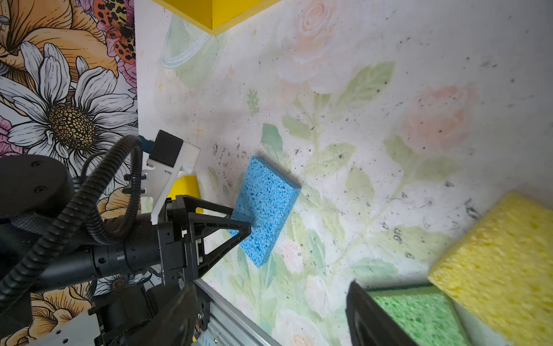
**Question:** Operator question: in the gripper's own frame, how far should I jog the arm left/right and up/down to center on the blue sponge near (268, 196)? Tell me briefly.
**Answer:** Move 1 mm left and 34 mm down.

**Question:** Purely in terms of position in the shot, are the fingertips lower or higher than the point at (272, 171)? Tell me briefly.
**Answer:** The fingertips are lower in the shot.

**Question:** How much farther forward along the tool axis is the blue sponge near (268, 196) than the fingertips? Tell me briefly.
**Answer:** Estimated 145 mm.

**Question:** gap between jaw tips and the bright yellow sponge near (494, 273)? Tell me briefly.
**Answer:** My estimate: 149 mm.

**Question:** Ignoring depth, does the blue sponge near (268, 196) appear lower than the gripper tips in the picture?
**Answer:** No.

